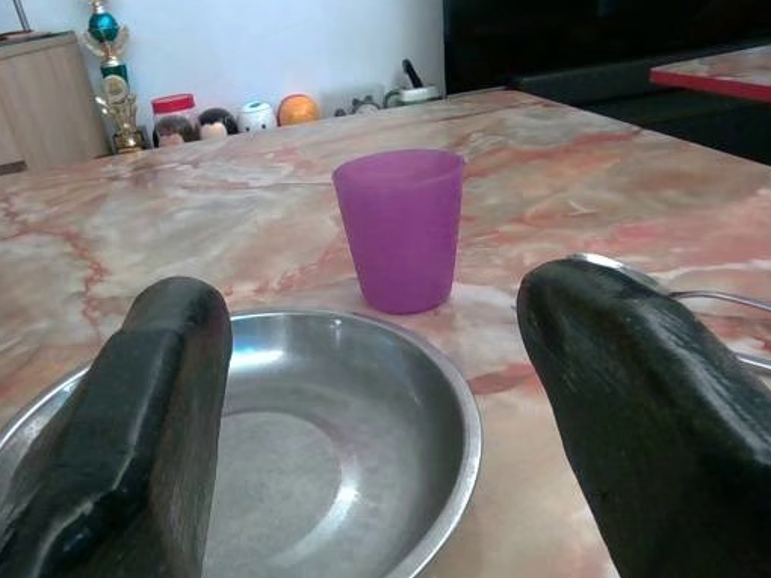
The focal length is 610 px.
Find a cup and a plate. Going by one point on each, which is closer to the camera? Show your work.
Cup: at (401, 227), depth ≈ 30.8 cm
Plate: at (254, 484), depth ≈ 23.9 cm
Depths: 23.9 < 30.8
Closer: plate
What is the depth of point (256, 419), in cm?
27.2
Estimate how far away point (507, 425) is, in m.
0.249
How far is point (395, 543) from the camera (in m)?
0.201
